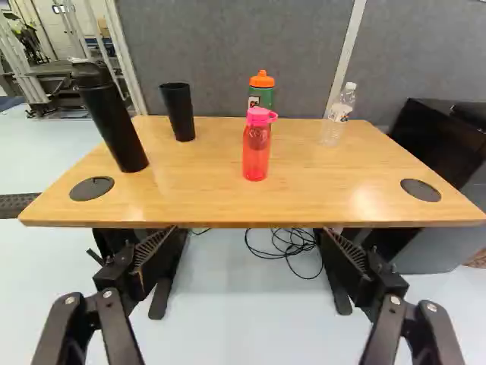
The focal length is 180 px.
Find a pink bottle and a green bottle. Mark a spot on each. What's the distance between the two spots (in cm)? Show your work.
Pink bottle: at (259, 117), depth ≈ 37.5 cm
Green bottle: at (260, 91), depth ≈ 48.6 cm
Offset in the image plane ≈ 11.5 cm
Depth offset = 48.6 - 37.5 = 11.1 cm
Distance = √(offset in the image plane² + depth offset²) = √(11.5² + 11.1²) = 16.0 cm
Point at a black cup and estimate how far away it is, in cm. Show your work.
Position in the image: (176, 93)
Edges: (174, 83), (182, 141)
Apparent size = √((182 - 174)² + (141 - 83)²) = 59 px
True size ≈ 18.3 cm
Depth = focal length · true size / apparent size = 180 · 18.3 / 59 = 55.8 cm
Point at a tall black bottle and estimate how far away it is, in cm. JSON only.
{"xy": [96, 87], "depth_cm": 35.4}
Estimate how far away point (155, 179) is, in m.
0.471
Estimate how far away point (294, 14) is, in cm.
62.4
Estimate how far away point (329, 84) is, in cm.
77.1
